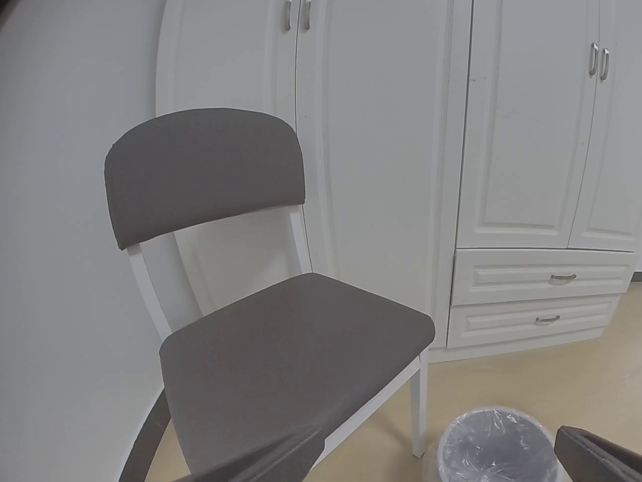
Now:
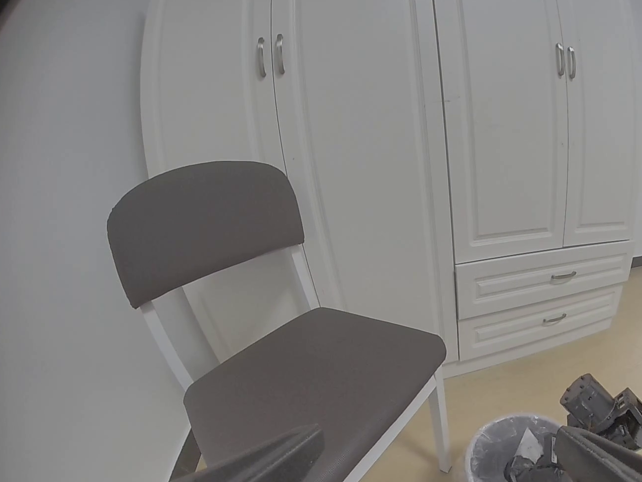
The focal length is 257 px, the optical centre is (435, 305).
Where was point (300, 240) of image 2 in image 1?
[301, 200]
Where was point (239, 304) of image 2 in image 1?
[230, 260]
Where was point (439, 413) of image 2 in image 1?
[419, 397]
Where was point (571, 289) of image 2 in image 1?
[569, 292]
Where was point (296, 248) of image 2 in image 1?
[295, 209]
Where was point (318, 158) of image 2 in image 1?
[331, 119]
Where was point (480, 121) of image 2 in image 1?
[503, 106]
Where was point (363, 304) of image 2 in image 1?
[356, 276]
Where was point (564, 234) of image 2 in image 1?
[570, 235]
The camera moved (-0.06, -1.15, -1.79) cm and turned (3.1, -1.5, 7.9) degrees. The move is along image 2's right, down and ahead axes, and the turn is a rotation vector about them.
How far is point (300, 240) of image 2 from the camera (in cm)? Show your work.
Same point in image 1: (301, 200)
Lens distortion: too large to triangulate
Depth ≈ 54.1 cm
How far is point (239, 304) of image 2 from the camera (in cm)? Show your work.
Same point in image 1: (230, 260)
Lens distortion: too large to triangulate
Depth ≈ 61.3 cm
